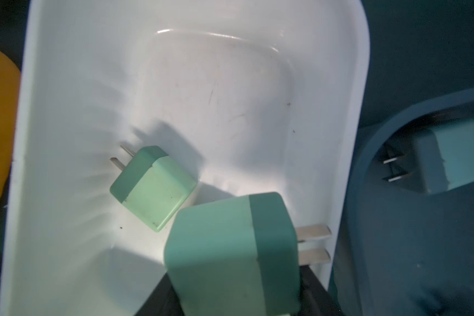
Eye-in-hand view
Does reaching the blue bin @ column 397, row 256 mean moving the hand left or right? right
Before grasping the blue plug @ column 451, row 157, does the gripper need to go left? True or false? false
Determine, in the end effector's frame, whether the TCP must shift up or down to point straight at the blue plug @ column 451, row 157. up
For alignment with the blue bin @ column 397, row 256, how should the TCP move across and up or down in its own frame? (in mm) right 133 mm; down 51 mm
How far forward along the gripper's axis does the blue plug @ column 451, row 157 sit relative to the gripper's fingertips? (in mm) 50 mm
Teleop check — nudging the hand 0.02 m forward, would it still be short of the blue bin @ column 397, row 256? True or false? true
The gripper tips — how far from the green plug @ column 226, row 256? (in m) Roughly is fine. 0.03 m
